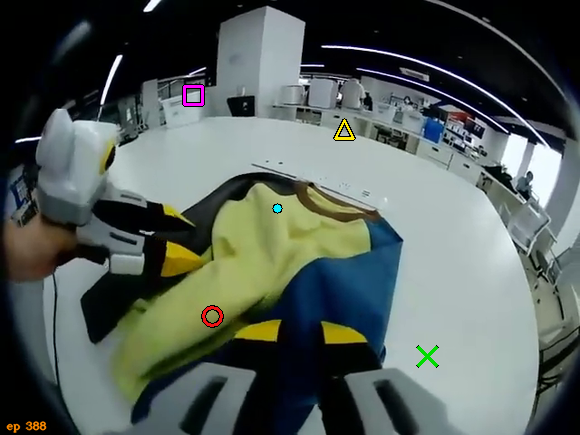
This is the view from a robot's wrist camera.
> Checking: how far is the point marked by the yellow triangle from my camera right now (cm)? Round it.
189
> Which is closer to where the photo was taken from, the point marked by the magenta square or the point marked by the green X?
point marked by the green X
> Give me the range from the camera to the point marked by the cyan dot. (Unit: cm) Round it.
22
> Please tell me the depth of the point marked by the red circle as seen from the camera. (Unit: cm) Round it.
12
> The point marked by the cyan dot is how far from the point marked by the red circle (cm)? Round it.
14
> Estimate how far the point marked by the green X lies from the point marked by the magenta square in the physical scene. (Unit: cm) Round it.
147
